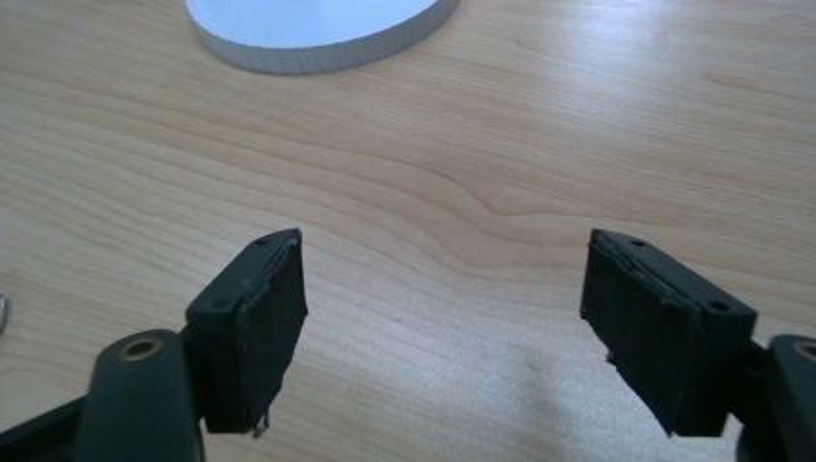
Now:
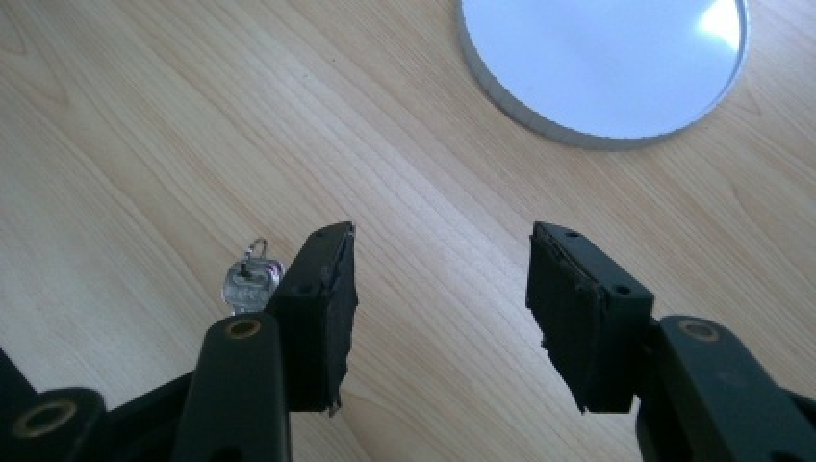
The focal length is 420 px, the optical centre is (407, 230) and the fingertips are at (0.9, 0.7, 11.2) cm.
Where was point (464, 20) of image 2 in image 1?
[195, 21]
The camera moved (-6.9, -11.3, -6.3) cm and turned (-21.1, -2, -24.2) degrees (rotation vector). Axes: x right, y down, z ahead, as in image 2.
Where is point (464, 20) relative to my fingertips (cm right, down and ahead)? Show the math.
Match in image 1: (195, 21)
Lens distortion: small
With the camera's turn undone = (195, 21) rotated by (21.1, 2, 24.2) degrees = (318, -324)
Parallax in y = -324 − 20 = -344 px
Pixels from centre = -324 − 230 = -554 px
Depth = (focal length × move down − pixels from centre × move ahead) ÷ parallax = (420 × (-11.3) − (-554) × (-6.3)) ÷ (-344) = (-4746 − 3490.2) ÷ (-344) = -8236.2 ÷ (-344) = 23.9 cm
Right of the camera = (x − centre x) × depth ÷ focal length = (464 − 407) × 23.9 ÷ 420 = 3.2 cm
Down from the camera = (y − centre y) × depth ÷ focal length = (20 − 230) × 23.9 ÷ 420 = -11.9 cm
From the fingertips = (right, down, depth) − fingertips = (3.2, -11.9, 23.9) − (0.9, 0.7, 11.2) = (2.3, -12.6, 12.7) cm
Between the fingers? no
